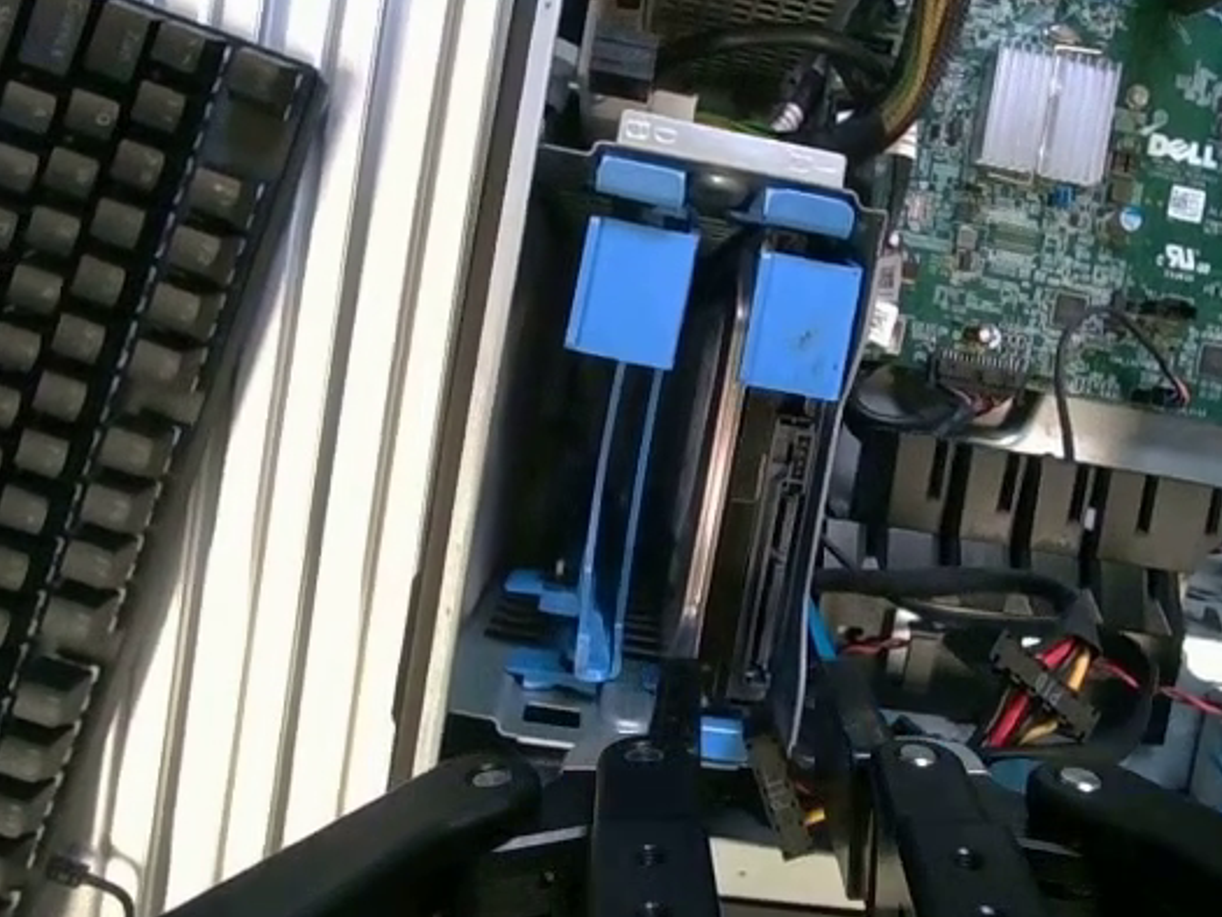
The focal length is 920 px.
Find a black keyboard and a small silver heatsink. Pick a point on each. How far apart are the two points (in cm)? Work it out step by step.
Black keyboard: at (126, 140), depth: about 28.2 cm
Small silver heatsink: at (1053, 96), depth: about 31.2 cm
Difference in the image plane: about 30.1 cm
Depth difference = 31.2 - 28.2 = 3.0 cm
Total distance = sqrt(difference in the image plane^2 + depth difference^2) = sqrt(30.1^2 + 3.0^2) = 30.2 cm
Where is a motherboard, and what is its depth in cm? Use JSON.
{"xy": [1155, 136], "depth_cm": 32.5}
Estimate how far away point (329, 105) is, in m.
0.323
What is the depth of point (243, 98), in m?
0.291
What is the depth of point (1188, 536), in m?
0.256
